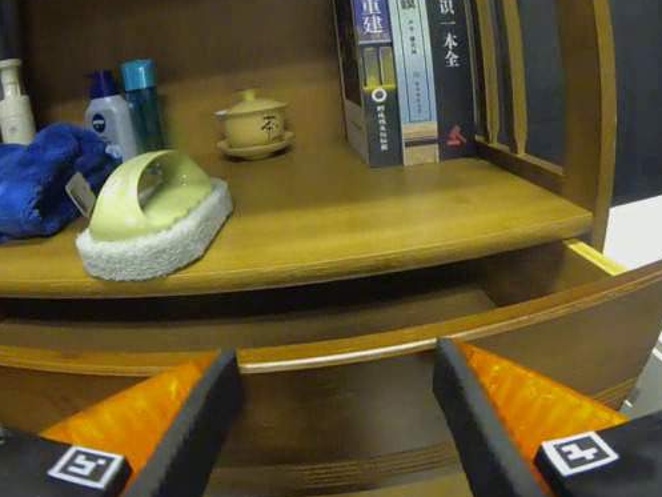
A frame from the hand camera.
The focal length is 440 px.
Query: The spot at column 349, row 120 is how far from the spot at column 287, row 445?
a: 42.1 cm
b: 27.2 cm
Result: a: 42.1 cm
Query: Is the bottles at column 116, row 113 or the pulled-out drawer at column 291, row 371 the nearer one?
a: the bottles
b: the pulled-out drawer
Result: b: the pulled-out drawer
Query: Checking: how far is the blue towel at column 4, row 188 from my camera right now?
a: 7.8 cm
b: 26.3 cm
c: 17.6 cm
d: 11.7 cm
Result: b: 26.3 cm
Query: Compare the depth of the spot at column 287, row 445 and the spot at column 349, row 120; which is closer to the camera?
a: the spot at column 287, row 445
b: the spot at column 349, row 120
Result: a: the spot at column 287, row 445
Query: What's the spatial distance between the bottles at column 116, row 113 and the pulled-out drawer at column 291, row 371?
a: 80.3 cm
b: 44.5 cm
c: 145.0 cm
Result: b: 44.5 cm
